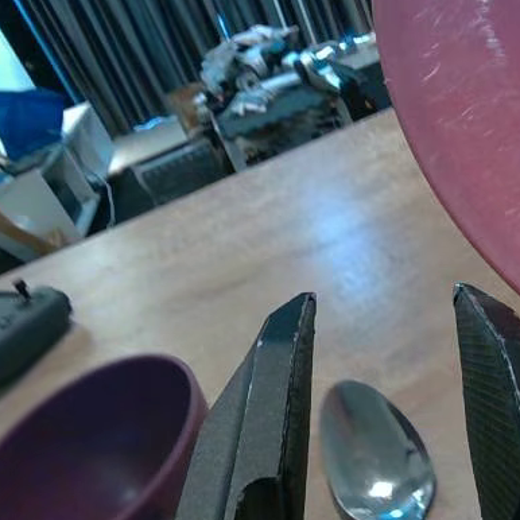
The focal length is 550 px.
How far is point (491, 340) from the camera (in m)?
0.086
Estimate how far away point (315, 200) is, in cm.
48.0
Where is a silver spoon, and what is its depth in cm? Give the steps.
Pixel: (373, 466)
Endpoints: (323, 470), (434, 470)
Apparent size = 434 - 323 = 111 px
True size ~ 4.4 cm
Distance from the camera = focal length * true size / apparent size = 550 * 4.4 / 111 = 21.8 cm
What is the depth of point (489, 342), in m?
0.087
